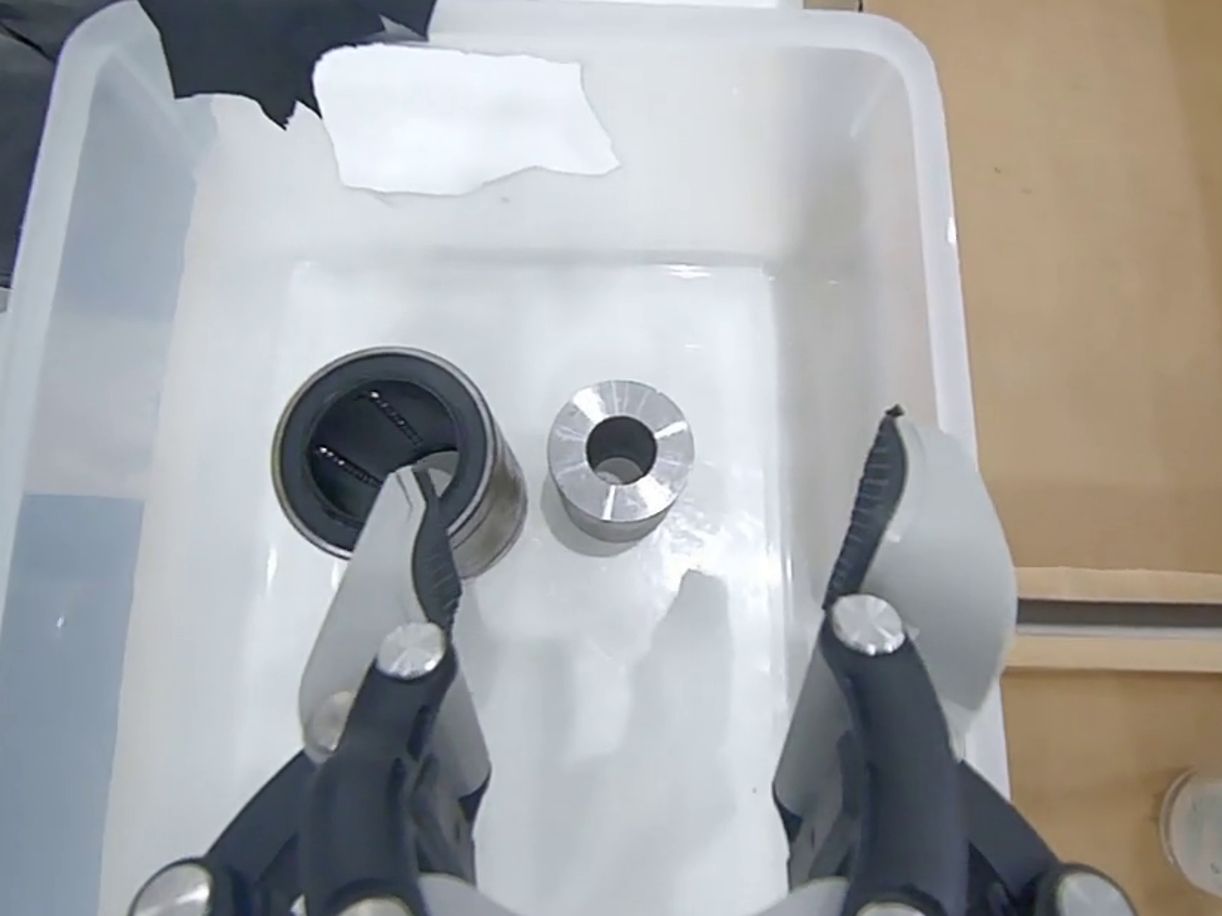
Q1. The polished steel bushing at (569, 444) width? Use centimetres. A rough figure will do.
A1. 4

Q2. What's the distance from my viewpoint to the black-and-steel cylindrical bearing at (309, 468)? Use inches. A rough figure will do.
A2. 6

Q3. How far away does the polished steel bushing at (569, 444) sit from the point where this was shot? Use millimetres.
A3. 184

